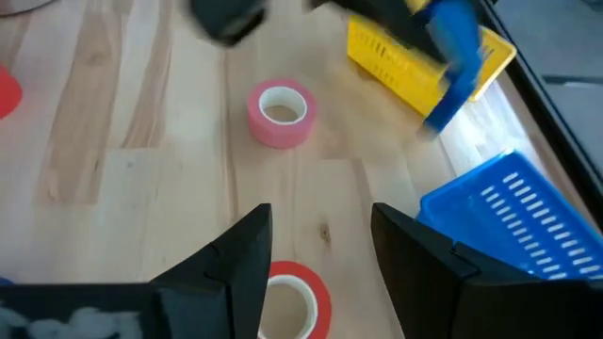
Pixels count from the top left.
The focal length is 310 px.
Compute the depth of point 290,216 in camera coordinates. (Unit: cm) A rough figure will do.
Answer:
25 cm, roughly.
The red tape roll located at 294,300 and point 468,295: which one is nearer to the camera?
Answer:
Pretty sure it's point 468,295.
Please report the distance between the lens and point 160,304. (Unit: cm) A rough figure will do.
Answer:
It's 4 cm away.
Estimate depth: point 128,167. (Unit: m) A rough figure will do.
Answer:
That's 0.24 m.
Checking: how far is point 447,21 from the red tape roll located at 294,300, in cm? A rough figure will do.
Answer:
Best guess: 19 cm.
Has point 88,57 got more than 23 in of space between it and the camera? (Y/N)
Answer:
N
